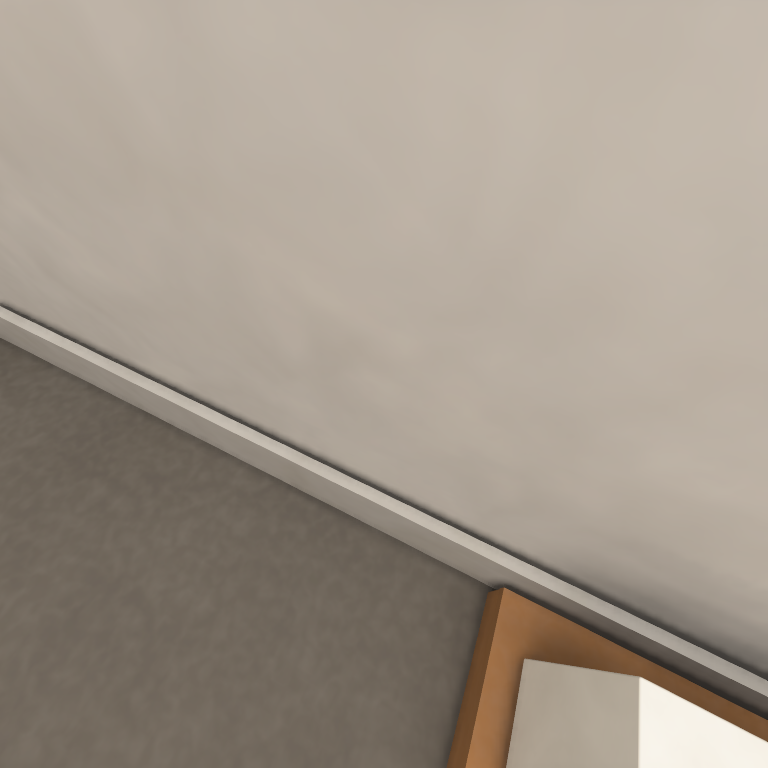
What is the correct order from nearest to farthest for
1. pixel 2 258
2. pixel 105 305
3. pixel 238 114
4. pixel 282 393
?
1. pixel 238 114
2. pixel 282 393
3. pixel 105 305
4. pixel 2 258

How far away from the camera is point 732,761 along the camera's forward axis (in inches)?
22.96

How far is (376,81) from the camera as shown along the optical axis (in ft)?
1.131

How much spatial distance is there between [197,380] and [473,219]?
42.27 inches

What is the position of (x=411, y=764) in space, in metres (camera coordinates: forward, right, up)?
(1.022, 0.080, -1.105)

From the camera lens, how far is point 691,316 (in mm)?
382

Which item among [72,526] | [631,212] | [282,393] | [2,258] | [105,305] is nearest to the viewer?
[631,212]

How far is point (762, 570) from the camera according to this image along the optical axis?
65.5 centimetres

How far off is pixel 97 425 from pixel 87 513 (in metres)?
0.384

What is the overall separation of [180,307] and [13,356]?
4.918ft

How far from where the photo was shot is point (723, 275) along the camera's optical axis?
34.2 cm

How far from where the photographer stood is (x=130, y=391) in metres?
1.419

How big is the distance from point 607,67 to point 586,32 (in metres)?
0.030

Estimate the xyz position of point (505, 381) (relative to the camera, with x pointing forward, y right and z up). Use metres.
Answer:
(0.574, 0.198, 0.004)

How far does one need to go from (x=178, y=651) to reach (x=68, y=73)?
1439mm

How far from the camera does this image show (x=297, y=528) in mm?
1355

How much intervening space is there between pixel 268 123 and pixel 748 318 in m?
0.570

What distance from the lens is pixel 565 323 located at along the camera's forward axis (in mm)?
451

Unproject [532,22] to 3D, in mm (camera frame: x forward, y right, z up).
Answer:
(273, 115, 281)

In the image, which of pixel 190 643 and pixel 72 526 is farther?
pixel 72 526

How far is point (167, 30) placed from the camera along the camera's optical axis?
39.2 centimetres

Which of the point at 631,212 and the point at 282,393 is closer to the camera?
the point at 631,212

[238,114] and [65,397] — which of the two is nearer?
[238,114]
